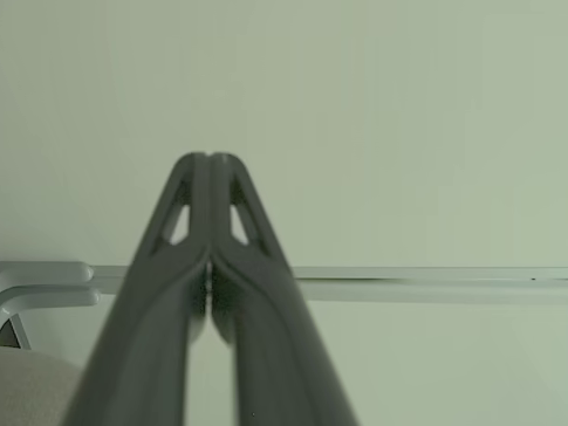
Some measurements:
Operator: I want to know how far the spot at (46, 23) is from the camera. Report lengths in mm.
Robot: approximately 625 mm
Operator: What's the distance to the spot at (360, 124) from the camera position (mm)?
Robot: approximately 745 mm
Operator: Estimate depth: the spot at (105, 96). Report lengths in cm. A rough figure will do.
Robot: approximately 70 cm
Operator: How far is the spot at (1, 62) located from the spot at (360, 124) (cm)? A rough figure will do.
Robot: approximately 46 cm
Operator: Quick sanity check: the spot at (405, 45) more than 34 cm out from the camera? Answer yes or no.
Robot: yes
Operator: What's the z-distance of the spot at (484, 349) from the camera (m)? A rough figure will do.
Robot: approximately 1.06 m
